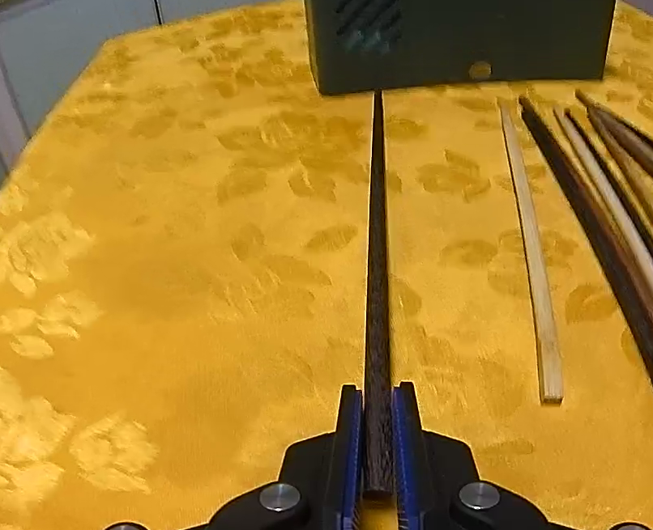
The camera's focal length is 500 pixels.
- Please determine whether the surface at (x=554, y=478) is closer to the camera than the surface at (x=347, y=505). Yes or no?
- no
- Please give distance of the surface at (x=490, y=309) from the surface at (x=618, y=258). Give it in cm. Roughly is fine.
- Just about 6 centimeters.
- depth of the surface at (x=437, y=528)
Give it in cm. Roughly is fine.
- 7 centimeters.
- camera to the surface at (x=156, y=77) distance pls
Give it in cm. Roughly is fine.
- It's roughly 37 centimeters from the lens.
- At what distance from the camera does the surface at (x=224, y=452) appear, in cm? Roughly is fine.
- Its depth is about 14 centimeters.
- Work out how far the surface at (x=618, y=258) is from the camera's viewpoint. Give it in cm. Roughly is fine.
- Roughly 17 centimeters.
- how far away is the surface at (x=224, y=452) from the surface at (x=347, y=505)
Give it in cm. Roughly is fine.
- Around 7 centimeters.
